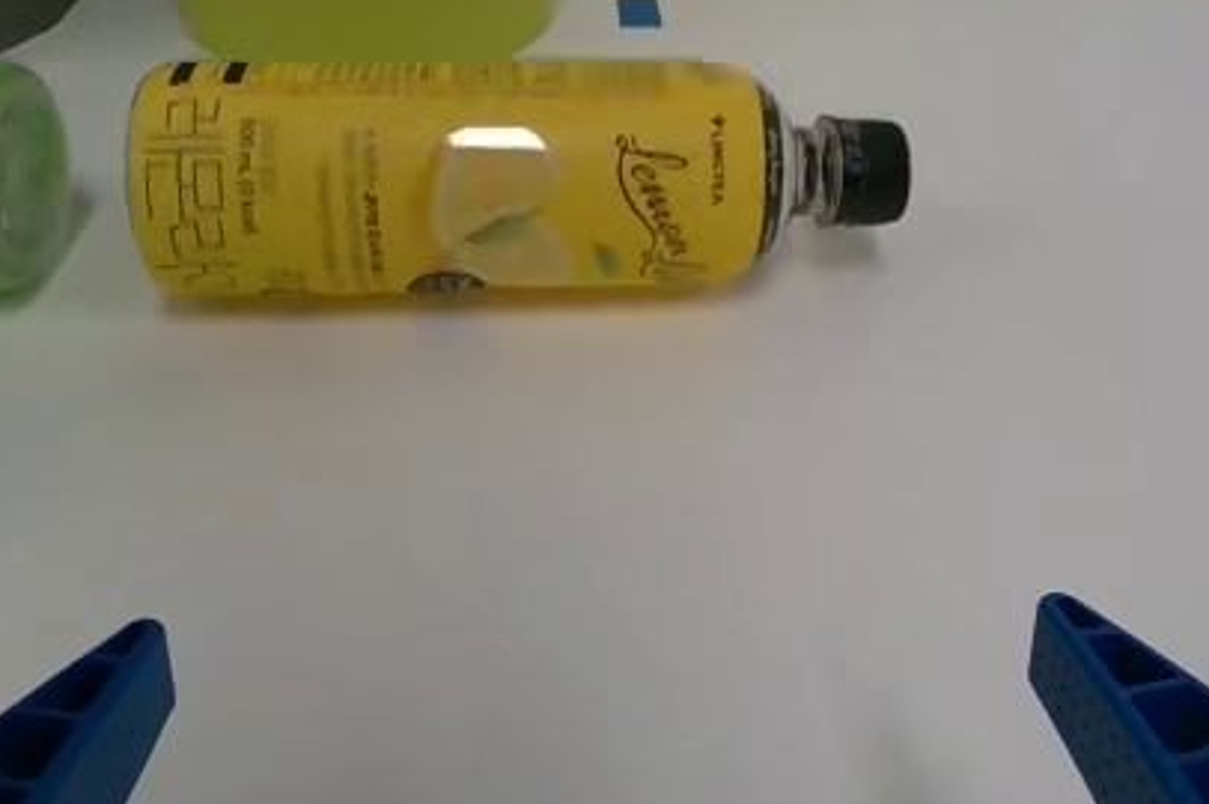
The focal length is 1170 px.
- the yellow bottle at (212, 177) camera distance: 28.8 cm
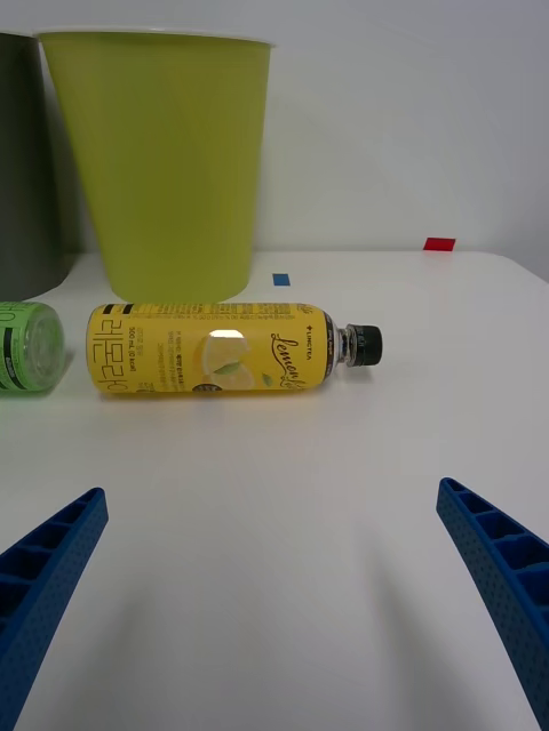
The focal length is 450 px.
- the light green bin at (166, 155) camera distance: 36.9 cm
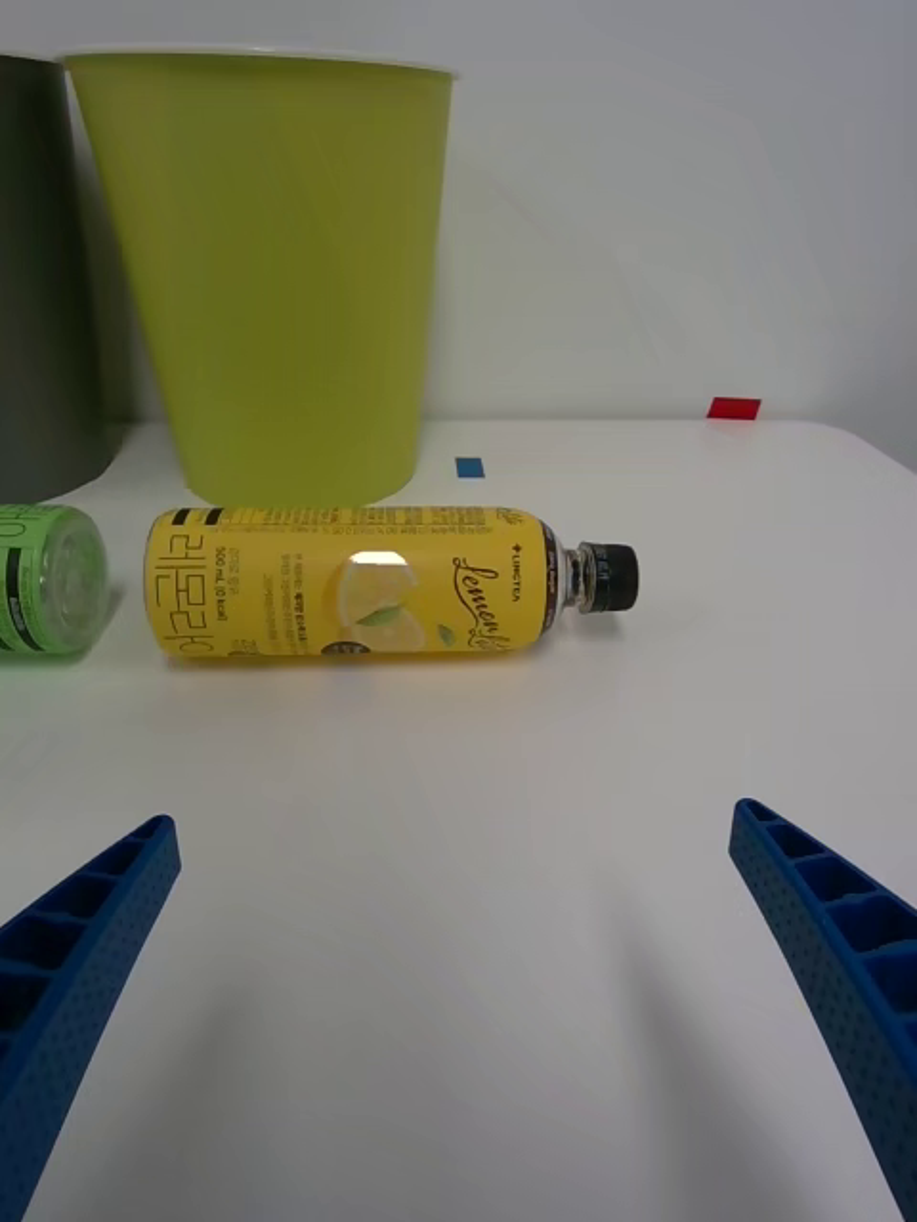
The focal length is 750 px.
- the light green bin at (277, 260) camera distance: 36.9 cm
